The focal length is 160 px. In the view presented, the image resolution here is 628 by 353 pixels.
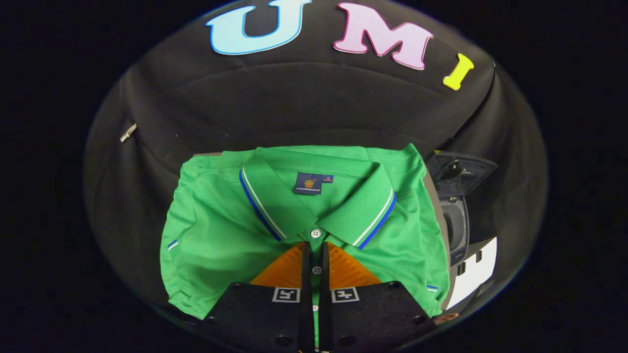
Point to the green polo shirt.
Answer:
[221,235]

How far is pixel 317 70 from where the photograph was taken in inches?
16.32

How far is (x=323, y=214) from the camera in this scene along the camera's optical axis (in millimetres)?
170

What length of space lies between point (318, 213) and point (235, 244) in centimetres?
10.1

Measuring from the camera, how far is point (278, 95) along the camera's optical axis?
0.494 metres

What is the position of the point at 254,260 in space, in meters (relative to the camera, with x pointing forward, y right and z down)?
(0.138, -0.064, 0.090)

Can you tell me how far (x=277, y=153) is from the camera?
0.688ft

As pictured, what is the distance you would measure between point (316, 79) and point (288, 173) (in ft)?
1.566

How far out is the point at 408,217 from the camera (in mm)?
161

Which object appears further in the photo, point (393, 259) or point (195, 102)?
point (195, 102)

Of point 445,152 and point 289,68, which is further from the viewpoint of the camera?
point 289,68

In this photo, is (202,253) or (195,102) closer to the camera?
(202,253)

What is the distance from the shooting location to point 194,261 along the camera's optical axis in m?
0.125

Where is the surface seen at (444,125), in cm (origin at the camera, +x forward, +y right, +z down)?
(66.3, 75.1, -39.5)

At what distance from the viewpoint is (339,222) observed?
0.504ft

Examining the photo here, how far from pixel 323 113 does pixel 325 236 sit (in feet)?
1.955

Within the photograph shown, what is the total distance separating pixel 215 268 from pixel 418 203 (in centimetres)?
25.8

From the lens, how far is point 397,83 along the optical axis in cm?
45.6
